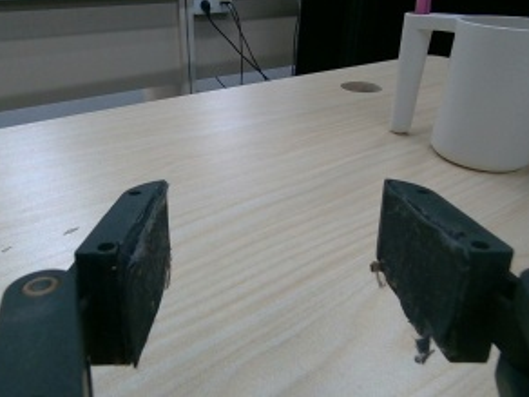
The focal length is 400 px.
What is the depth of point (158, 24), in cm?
146.2
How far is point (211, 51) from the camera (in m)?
1.61
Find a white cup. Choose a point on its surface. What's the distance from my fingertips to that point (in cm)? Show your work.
Where the fingertips would meet: at (277, 205), depth ≈ 11.4 cm
White cup: at (515, 55), depth ≈ 23.9 cm
Ahead = object depth − fingertip depth = 23.9 − 11.4 = 12.5 cm
Right of the fingertips ≈ 15.6 cm
Down from the fingertips ≈ -8.4 cm
Distance = √(ahead² + right² + down²) = √(12.5² + 15.6² + (-8.4)²) = 21.7 cm
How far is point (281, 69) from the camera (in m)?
1.82
